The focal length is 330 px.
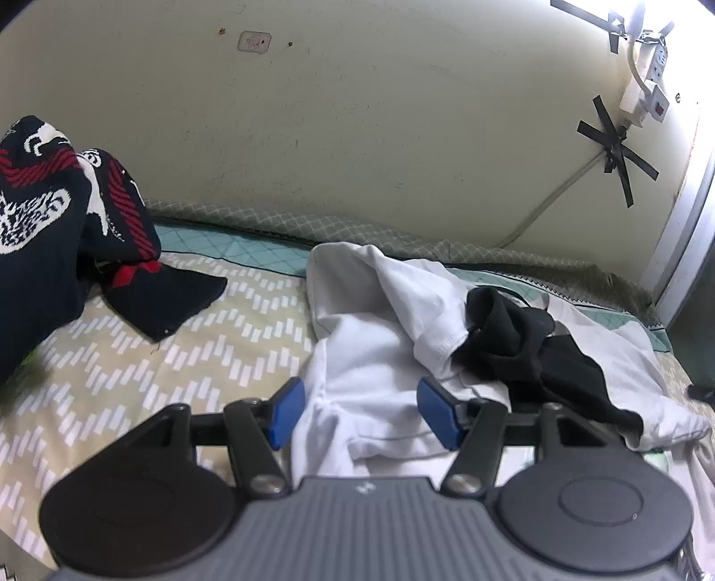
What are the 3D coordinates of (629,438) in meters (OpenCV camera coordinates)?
(0.217, 0.108, 0.191)

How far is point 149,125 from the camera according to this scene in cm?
27.3

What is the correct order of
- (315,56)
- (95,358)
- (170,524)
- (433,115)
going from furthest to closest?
(433,115) → (315,56) → (95,358) → (170,524)

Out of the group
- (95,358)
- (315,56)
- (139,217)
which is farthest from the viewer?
(315,56)

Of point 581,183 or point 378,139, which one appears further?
point 581,183

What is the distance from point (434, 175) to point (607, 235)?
341 mm

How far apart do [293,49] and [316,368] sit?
0.313m

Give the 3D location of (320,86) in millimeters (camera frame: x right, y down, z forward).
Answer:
(-45, -229, 291)

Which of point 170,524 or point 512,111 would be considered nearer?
point 170,524

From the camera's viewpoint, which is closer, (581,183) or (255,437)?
(255,437)

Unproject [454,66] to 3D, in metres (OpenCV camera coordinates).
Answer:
(0.100, -0.267, 0.290)

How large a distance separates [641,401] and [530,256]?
0.247 meters

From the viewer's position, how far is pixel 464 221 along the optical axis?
0.402 metres

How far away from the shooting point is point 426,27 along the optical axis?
26.1 centimetres

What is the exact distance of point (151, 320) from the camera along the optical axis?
18.3 cm

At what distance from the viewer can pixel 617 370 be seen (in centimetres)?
25.5

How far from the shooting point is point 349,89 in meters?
0.296

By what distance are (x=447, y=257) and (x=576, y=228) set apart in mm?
244

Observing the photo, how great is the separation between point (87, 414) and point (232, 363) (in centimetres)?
9.3

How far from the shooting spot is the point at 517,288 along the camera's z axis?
1.253 ft

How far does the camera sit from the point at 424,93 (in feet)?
1.008

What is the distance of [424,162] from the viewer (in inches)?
13.92

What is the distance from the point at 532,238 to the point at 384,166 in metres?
0.238
